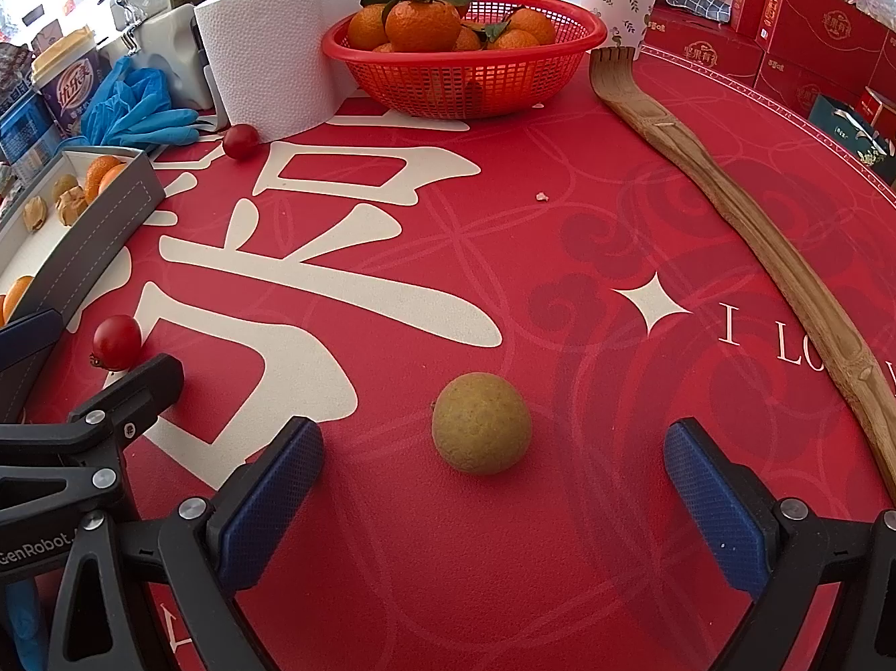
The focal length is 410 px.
Q: If we keep only the pixel columns to the right of the long wooden back scratcher's center, is the tan round fruit near (482, 425)'s center kept?
A: no
Q: Starting a slow downward pan at the top of the picture, which would a viewer see before the other: the long wooden back scratcher or the tan round fruit near (482, 425)?
A: the long wooden back scratcher
Q: In the camera's image, would moving the long wooden back scratcher straight to the left head it toward the tan round fruit near (482, 425)?
A: yes
Q: If the items were listed from top to bottom as they appear in the image, would the tan round fruit near (482, 425) come before the long wooden back scratcher?
A: no
